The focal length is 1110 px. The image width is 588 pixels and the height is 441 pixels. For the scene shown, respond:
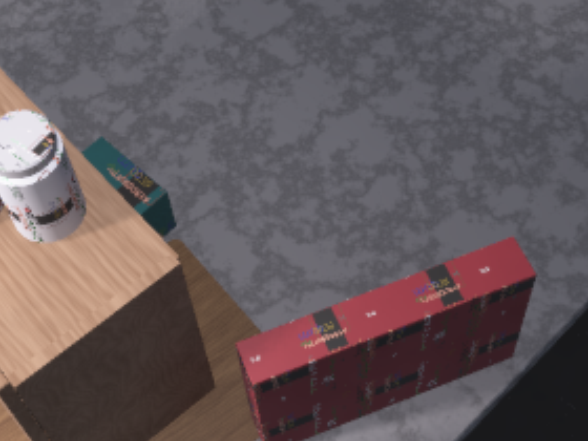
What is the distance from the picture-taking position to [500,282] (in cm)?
108.8

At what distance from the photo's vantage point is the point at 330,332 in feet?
3.506

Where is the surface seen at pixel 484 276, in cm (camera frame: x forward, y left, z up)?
(109.3, -18.5, -5.5)

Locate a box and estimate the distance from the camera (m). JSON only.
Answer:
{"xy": [385, 345], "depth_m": 1.089}

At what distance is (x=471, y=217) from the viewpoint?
1.357 meters

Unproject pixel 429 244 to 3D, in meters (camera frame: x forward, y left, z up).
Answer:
(1.340, -0.162, -0.030)

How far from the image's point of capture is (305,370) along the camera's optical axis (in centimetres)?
106.4

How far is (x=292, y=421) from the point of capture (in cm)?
115.8

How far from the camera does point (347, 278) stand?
1.321m

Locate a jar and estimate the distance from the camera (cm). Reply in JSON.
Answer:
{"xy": [34, 175], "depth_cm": 93.8}

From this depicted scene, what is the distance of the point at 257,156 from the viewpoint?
142.0cm

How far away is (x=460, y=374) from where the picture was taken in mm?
1238
